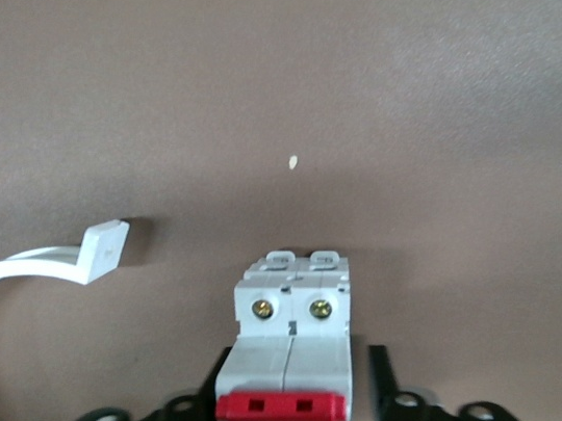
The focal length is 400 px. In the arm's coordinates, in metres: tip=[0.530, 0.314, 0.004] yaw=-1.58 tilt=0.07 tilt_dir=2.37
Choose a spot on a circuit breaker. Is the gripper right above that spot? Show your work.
Circuit breaker: pixel (290, 358)
Where the gripper would land: (306, 355)
Offset right in the image ≈ 0.002 m
Offset up in the image ≈ 0.029 m
Image right, in the arm's axes = (cos(yaw), sin(yaw)) = (cos(-1.58), sin(-1.58)) = (-0.009, -1.000)
Image up, in the arm's axes = (-sin(yaw), cos(yaw)) = (1.000, -0.009)
Move = offset right * image right + offset up * image up = 0.002 * (-0.009, -1.000) + 0.029 * (1.000, -0.009) = (0.029, -0.002) m
New position = tip + move = (0.530, 0.314) + (0.029, -0.002) = (0.559, 0.312) m
Distance to move = sqrt(0.029^2 + (-0.002)^2) = 0.029 m
Lined up (within 0.02 m)? 0.029 >= 0.02, so no
